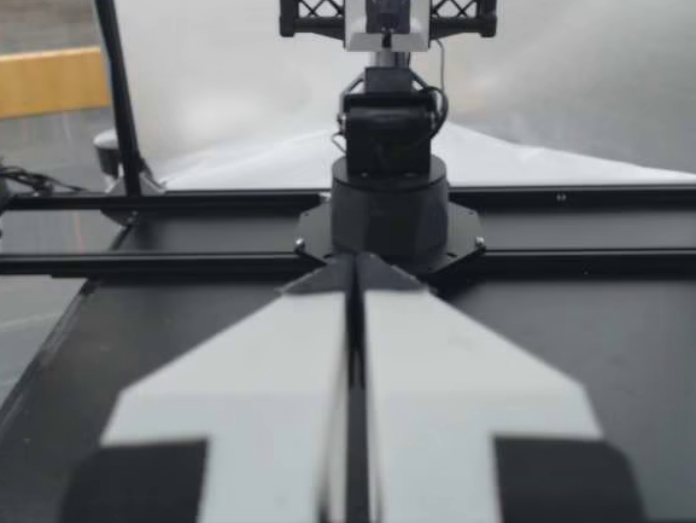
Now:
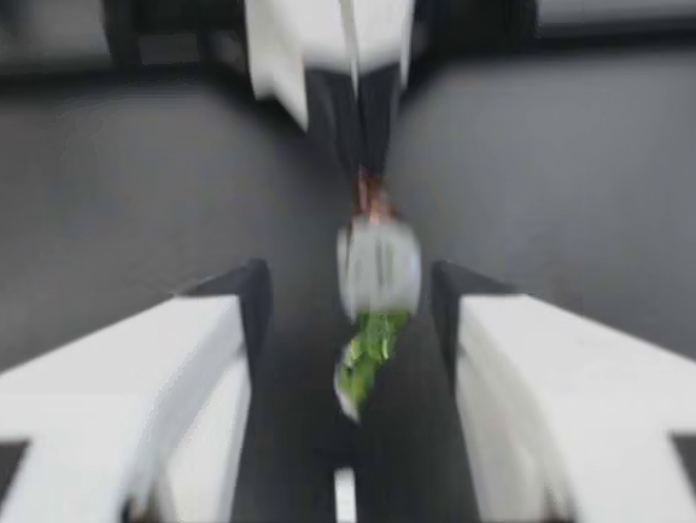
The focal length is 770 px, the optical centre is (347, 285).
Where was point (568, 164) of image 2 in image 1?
[572, 342]
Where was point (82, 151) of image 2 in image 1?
[207, 318]
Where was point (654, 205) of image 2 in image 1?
[639, 369]
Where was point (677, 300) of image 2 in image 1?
[657, 428]
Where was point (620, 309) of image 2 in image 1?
[613, 432]
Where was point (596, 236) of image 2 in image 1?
[594, 386]
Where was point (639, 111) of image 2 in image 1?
[627, 312]
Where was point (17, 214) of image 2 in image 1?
[157, 353]
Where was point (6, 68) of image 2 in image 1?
[156, 266]
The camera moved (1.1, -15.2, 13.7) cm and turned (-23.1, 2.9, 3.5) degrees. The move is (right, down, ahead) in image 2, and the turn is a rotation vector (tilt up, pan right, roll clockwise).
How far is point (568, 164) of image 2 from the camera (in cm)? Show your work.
In image 1: (572, 342)
Lens distortion: small
With the camera's turn undone = (572, 342) rotated by (23.1, -2.9, -3.5) degrees = (535, 10)
Disparity in y = 10 − 164 = -154 px
Pixels from centre = 10 − 285 = -275 px
Depth = (focal length × move down − pixels from centre × move ahead) ÷ disparity = (770 × (-15.2) − (-275) × 13.7) ÷ (-154) = (-11704 − (-3767.5)) ÷ (-154) = -7936.5 ÷ (-154) = 51.5 cm
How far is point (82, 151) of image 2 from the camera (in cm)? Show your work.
In image 1: (207, 318)
Lens distortion: small
With the camera's turn undone = (207, 318) rotated by (23.1, -2.9, -3.5) degrees = (148, 4)
Disparity in y = 4 − 151 = -147 px
Pixels from centre = 4 − 285 = -281 px
Depth = (focal length × move down − pixels from centre × move ahead) ÷ disparity = (770 × (-15.2) − (-281) × 13.7) ÷ (-147) = (-11704 − (-3849.7)) ÷ (-147) = -7854.3 ÷ (-147) = 53.4 cm
